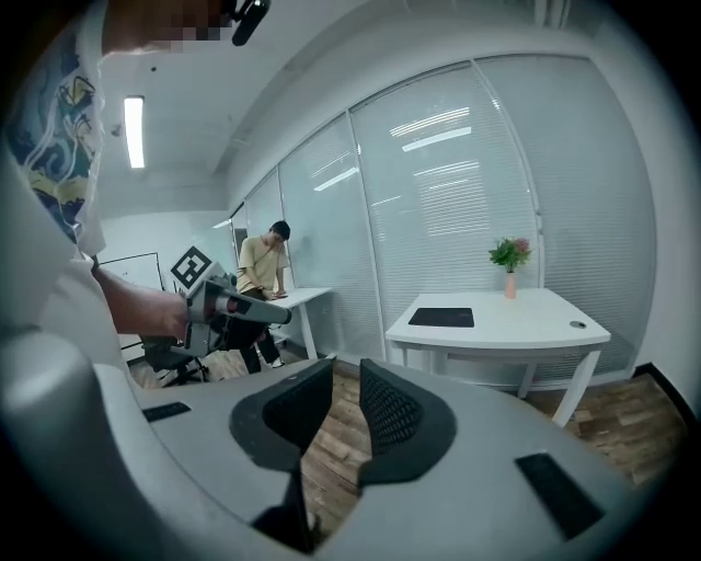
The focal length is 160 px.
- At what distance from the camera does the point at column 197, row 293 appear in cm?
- 17.7 cm
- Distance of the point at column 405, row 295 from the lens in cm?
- 122.7 cm
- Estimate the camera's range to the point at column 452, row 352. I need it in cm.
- 50.8 cm
